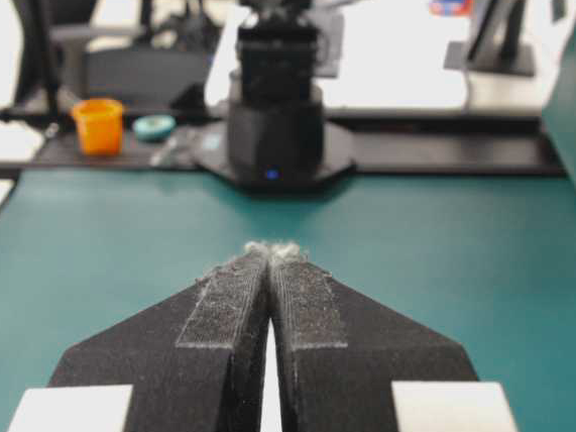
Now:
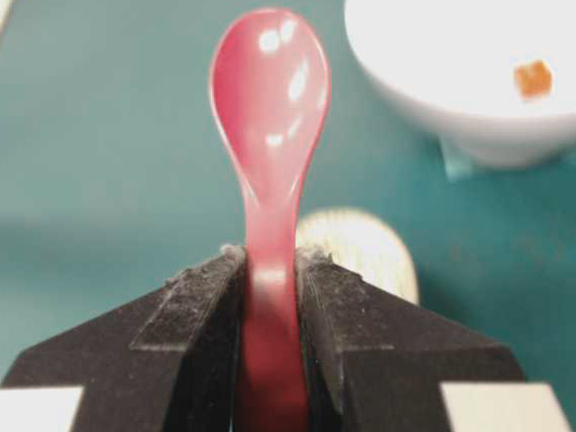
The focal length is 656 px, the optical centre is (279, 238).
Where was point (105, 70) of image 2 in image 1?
[20, 341]
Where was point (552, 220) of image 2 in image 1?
out of view
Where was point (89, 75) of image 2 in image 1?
[6, 343]
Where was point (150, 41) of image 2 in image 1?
[63, 324]
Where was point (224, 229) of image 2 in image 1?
out of view
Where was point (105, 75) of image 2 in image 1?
[18, 346]
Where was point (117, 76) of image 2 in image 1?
[28, 350]
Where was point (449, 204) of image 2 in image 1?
out of view
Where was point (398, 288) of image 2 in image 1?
out of view
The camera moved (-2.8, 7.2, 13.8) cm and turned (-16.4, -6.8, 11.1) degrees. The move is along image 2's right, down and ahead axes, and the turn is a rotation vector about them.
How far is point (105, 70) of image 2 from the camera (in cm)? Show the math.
In image 1: (20, 341)
Lens distortion: small
Corrected for the turn = (20, 341) rotated by (16.4, 6.8, -11.1) degrees = (114, 191)
Parallax in y = 191 − 70 = 121 px
Pixels from centre = 191 − 238 = -47 px
Depth = (focal length × move down − pixels from centre × move ahead) / parallax = (656 × 7.2 − (-47) × 13.8) / 121 = (4723.2 − (-648.6)) / 121 = 5371.8 / 121 = 44.4 cm
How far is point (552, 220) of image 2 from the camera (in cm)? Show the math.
In image 1: out of view, so can't triangulate
Depth ≈ 29.0 cm
